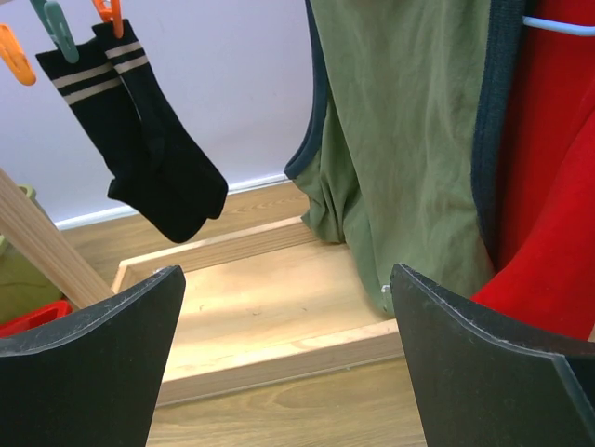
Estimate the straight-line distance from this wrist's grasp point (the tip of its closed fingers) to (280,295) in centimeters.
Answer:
38.9

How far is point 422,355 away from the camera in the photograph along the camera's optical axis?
113 mm

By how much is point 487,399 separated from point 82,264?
51.0cm

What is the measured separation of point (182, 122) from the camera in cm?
72.1

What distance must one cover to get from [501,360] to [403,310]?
0.07 m

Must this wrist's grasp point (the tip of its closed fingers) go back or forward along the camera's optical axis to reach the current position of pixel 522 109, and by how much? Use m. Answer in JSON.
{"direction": "forward", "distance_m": 0.046}

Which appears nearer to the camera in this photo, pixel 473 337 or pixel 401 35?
pixel 473 337

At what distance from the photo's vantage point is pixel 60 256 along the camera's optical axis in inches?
17.20

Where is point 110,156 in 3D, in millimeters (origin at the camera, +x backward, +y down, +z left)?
(-422, -80, 221)

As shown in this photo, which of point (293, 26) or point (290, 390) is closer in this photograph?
point (290, 390)

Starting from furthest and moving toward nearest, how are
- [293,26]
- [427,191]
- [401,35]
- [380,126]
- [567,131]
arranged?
[293,26], [380,126], [427,191], [401,35], [567,131]

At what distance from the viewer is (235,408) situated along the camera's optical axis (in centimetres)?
42.5

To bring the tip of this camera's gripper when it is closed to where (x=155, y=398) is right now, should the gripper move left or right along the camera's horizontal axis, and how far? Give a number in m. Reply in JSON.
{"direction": "left", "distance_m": 0.043}

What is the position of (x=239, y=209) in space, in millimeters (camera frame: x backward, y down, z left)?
(-727, -33, 121)

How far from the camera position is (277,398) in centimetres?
42.2

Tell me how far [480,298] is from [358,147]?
0.688 ft

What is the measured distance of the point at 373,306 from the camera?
475mm

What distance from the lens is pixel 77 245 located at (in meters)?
0.78

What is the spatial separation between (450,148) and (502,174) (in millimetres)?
38

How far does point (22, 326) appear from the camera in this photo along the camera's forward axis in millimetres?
517

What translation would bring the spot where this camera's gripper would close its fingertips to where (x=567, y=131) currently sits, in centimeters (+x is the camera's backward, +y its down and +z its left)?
(-1.9, -6.3, -13.1)

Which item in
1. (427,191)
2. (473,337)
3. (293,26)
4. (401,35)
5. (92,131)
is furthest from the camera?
(293,26)

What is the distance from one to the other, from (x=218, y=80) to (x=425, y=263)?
520 mm

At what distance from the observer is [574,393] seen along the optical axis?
0.05 metres

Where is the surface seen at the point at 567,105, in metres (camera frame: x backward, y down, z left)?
(-0.164, -0.054, -0.122)

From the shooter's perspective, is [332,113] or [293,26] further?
[293,26]

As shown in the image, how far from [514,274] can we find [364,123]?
0.21 m
